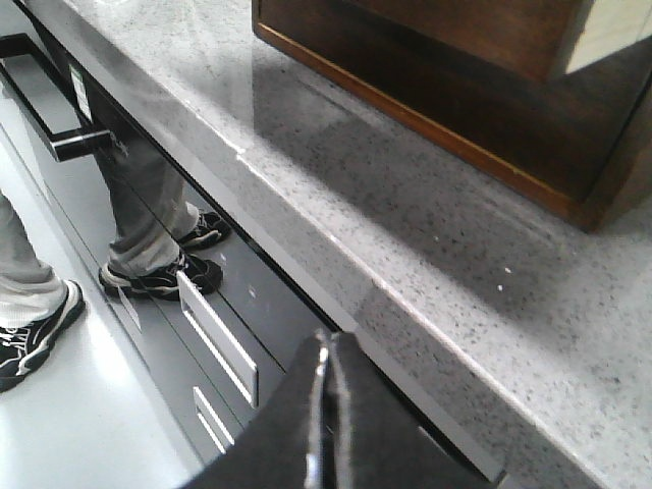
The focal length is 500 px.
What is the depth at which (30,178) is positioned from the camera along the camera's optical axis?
1644 millimetres

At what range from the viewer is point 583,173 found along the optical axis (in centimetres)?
27.2

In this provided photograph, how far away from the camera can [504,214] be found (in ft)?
0.961

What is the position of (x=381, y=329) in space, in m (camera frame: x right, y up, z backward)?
(0.026, -0.048, -0.252)

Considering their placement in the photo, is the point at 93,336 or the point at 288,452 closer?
the point at 288,452

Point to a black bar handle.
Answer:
(82,143)

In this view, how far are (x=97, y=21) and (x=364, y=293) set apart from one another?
1.264 feet

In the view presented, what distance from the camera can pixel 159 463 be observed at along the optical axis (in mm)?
1005

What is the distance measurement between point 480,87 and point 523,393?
0.603ft

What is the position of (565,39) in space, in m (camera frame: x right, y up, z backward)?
(0.072, 0.059, -0.153)

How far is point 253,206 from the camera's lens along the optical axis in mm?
322

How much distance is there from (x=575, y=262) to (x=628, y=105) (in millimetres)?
81

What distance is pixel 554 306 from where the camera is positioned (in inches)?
9.44

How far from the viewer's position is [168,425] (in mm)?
1063

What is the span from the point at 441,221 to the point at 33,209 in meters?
1.583

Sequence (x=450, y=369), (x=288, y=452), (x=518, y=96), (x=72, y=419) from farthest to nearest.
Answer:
1. (x=72, y=419)
2. (x=518, y=96)
3. (x=450, y=369)
4. (x=288, y=452)

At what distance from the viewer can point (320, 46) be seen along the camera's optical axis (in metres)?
0.408

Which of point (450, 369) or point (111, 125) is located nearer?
point (450, 369)
